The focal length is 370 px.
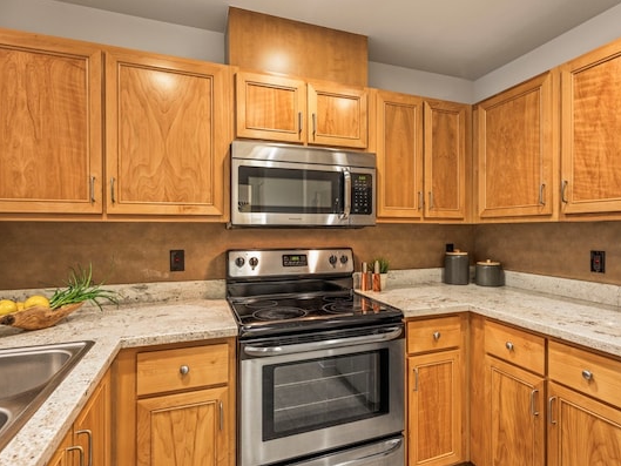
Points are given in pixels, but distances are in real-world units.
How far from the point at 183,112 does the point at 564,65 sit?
1.89 meters

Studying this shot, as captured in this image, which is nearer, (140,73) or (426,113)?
(140,73)

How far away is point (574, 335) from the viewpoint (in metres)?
1.38

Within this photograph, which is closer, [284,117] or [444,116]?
[284,117]

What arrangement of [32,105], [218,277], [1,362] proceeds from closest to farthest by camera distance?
[1,362], [32,105], [218,277]

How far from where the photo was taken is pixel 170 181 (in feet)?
6.06

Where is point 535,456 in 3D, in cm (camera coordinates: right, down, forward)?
(99, 98, 158)

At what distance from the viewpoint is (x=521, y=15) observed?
1.94 metres

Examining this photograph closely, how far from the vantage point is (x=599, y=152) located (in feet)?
5.23

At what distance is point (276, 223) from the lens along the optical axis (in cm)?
194

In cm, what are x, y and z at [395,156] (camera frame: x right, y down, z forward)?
(52, -46, 223)

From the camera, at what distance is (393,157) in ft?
7.30

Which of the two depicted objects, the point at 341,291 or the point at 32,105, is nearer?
the point at 32,105

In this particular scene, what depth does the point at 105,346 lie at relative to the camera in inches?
53.5

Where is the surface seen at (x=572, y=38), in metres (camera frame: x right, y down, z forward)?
(1.52, -1.13, 2.05)

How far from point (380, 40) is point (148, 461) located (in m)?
2.45

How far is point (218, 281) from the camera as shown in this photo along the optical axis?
2.20 m

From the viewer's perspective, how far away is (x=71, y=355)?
52.4 inches

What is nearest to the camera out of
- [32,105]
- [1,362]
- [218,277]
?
[1,362]

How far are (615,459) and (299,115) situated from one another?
1.98 metres

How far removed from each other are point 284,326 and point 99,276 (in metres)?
1.09

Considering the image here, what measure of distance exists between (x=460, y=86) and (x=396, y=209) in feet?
4.28

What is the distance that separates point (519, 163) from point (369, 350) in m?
1.36
